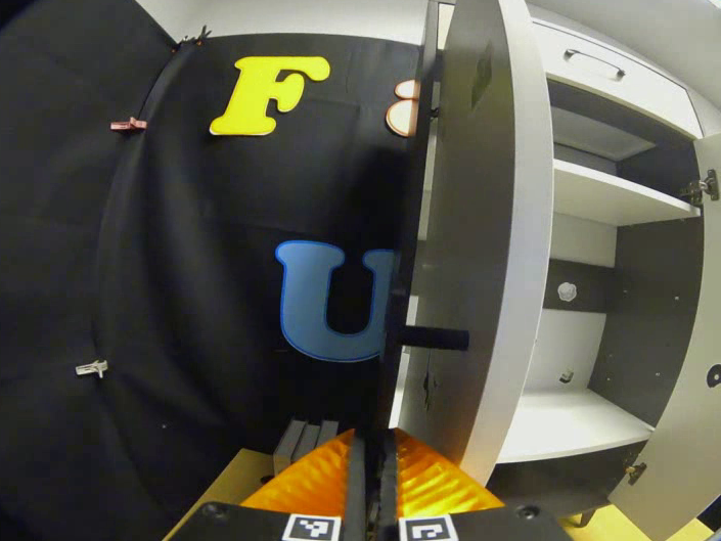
Question: I want to know how far the spot at pixel (205, 379) is from the spot at pixel (544, 232). Report lengths in centimetres.
Answer: 68.7 centimetres

Question: I want to know how far the spot at pixel (586, 223) is from the spot at pixel (286, 225). Report lengths in centimetres.
Answer: 57.8 centimetres

Question: I want to know how far the spot at pixel (182, 88) is from the spot at pixel (97, 309). Report lengths in centimetres.
Answer: 63.8 centimetres

Question: does the spot at pixel (312, 118) exceed 100 centimetres in distance from the camera
Answer: no

Question: Could you estimate how far the spot at pixel (544, 232) is from the camera in centimetres?
Answer: 10.8 centimetres

Question: What's the camera depth reading for the spot at pixel (205, 379) in centimetres?
Answer: 59.7 centimetres

